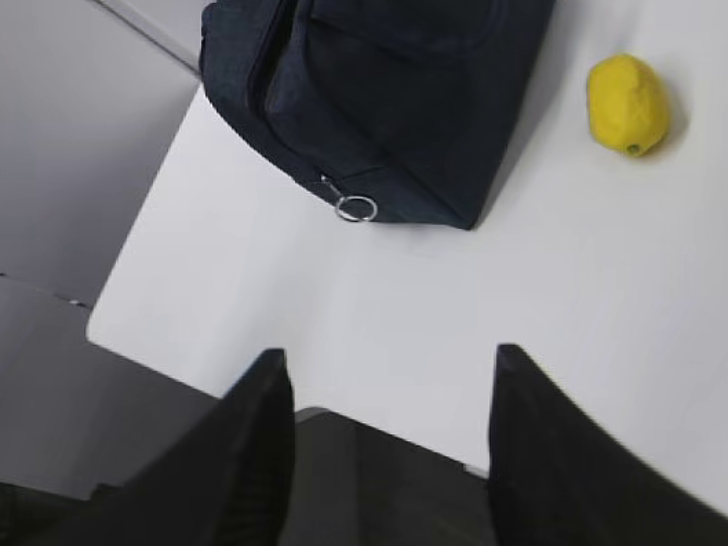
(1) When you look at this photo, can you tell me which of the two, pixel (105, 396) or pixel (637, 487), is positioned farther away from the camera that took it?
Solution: pixel (105, 396)
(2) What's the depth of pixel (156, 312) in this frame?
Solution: approximately 0.748 meters
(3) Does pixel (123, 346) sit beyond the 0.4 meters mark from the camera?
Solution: yep
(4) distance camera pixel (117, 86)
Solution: approximately 0.949 meters
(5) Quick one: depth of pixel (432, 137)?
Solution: approximately 0.436 meters
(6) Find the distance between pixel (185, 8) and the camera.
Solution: approximately 0.964 meters
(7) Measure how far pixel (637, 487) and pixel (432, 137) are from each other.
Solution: approximately 0.378 meters
